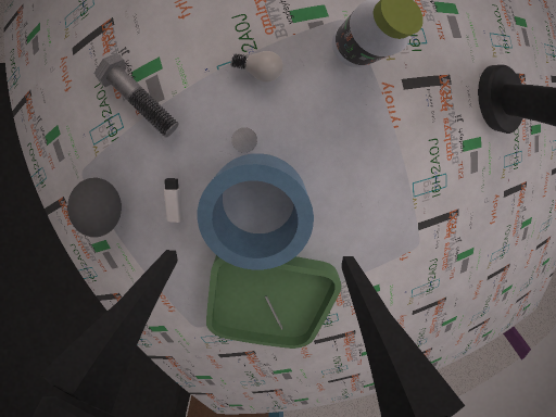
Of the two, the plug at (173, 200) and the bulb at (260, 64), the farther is the plug.
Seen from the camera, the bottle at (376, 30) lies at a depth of 119 mm.
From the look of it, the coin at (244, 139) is 227 mm from the camera.
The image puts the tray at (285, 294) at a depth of 303 mm.
